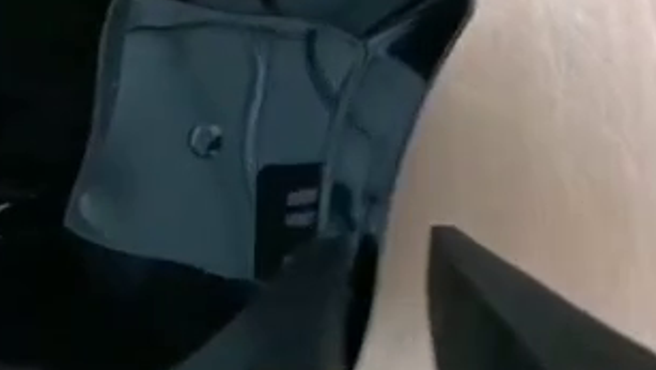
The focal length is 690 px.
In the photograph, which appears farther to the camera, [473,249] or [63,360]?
[63,360]

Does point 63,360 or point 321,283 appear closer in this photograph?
point 321,283

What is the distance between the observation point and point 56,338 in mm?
125

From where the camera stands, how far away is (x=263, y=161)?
0.127m

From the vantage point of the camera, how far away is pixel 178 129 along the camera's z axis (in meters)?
0.130

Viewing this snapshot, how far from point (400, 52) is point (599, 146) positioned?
3.8cm

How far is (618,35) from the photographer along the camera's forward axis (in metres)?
0.118

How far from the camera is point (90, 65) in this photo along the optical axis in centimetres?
13.0

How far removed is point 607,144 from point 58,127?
3.99 inches

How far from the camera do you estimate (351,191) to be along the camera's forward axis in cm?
12.2

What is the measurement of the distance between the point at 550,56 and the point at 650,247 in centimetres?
3.7

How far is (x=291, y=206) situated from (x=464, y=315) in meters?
0.050

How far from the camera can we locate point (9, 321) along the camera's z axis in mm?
126

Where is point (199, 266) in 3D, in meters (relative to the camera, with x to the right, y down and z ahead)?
(-0.024, 0.015, 0.132)

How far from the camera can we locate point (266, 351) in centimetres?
6.7

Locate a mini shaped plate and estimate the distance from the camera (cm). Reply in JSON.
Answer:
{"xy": [169, 133], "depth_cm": 13.0}

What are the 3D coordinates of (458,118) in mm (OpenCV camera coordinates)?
(24, -12, 126)

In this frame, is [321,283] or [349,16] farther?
[349,16]
